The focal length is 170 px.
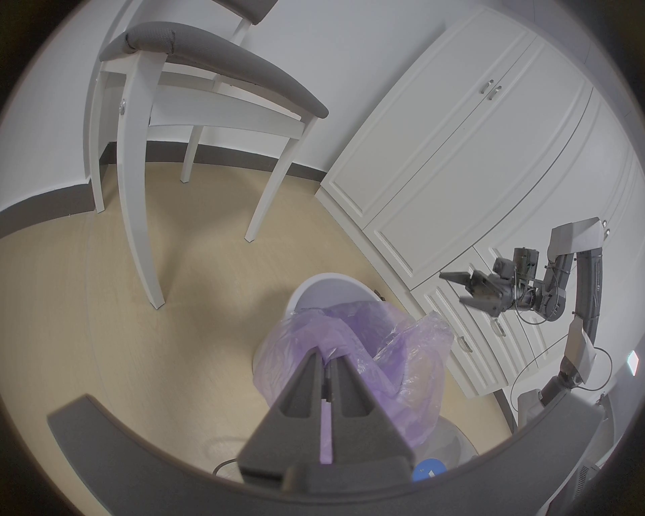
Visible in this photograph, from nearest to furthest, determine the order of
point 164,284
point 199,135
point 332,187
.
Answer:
1. point 164,284
2. point 199,135
3. point 332,187

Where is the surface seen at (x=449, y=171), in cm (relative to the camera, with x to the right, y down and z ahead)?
(54.2, -37.5, 59.3)

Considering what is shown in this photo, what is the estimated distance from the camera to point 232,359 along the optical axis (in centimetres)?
31.5

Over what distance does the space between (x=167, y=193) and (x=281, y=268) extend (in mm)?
484

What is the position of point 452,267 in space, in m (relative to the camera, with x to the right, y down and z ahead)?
(0.575, 0.038, 0.662)

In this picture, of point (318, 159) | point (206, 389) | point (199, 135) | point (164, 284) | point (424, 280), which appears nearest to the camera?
point (206, 389)

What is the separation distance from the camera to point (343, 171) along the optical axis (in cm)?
90.9

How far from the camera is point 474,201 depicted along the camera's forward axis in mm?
557

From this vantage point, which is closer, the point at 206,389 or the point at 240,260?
the point at 206,389

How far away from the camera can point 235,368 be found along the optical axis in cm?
30.6

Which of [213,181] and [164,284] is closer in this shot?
[164,284]

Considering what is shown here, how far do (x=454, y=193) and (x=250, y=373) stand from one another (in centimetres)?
93.0

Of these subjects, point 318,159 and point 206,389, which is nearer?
point 206,389

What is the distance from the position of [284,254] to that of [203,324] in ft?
1.143

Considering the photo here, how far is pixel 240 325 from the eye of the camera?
37.4cm

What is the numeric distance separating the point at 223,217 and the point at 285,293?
33.8 cm

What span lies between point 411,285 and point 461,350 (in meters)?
0.433

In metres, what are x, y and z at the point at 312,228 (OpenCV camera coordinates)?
(-0.045, -0.147, 0.824)

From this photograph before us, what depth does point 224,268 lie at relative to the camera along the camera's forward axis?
0.438m

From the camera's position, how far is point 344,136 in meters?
1.054

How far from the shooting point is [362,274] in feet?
2.688

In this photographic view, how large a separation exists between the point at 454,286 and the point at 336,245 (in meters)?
0.587

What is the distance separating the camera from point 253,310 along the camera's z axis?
0.417 meters
